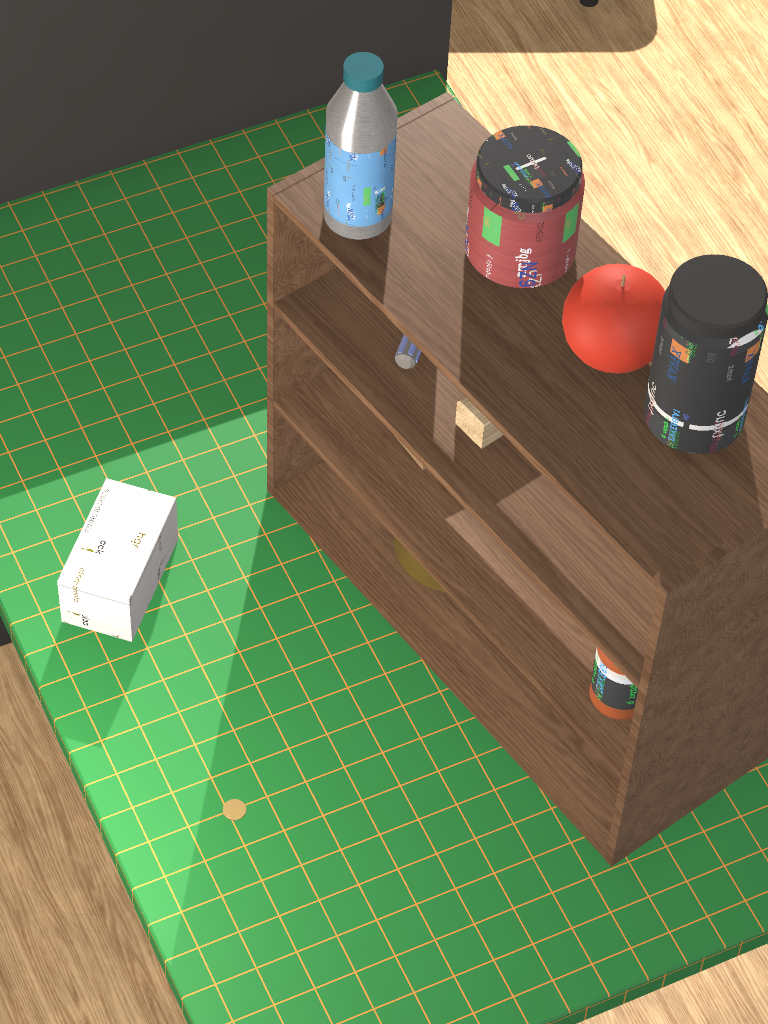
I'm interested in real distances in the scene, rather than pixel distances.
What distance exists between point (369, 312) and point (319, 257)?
0.062 metres

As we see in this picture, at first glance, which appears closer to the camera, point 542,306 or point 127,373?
point 542,306

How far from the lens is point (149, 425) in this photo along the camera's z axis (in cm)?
258.0

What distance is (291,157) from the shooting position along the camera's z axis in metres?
2.788

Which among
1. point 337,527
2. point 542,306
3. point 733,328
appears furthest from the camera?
point 337,527

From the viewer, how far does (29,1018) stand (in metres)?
3.042

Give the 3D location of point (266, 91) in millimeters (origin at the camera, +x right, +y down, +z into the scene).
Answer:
(-118, -423, 2781)

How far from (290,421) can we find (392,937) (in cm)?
46.0

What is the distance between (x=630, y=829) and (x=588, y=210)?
5.382 feet

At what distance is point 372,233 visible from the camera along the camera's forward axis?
218.4 cm

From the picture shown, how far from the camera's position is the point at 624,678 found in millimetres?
2191

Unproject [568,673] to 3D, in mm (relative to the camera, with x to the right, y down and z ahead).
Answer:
(151, 132, 2265)

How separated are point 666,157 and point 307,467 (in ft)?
4.776

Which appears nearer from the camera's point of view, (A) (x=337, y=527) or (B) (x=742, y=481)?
(B) (x=742, y=481)

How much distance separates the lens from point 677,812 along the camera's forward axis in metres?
2.333

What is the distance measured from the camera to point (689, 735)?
222.5cm

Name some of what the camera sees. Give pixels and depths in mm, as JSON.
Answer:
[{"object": "bottle", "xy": [360, 151], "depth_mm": 2105}, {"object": "box", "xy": [118, 559], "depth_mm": 2410}]

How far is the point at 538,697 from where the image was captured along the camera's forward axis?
2.406m
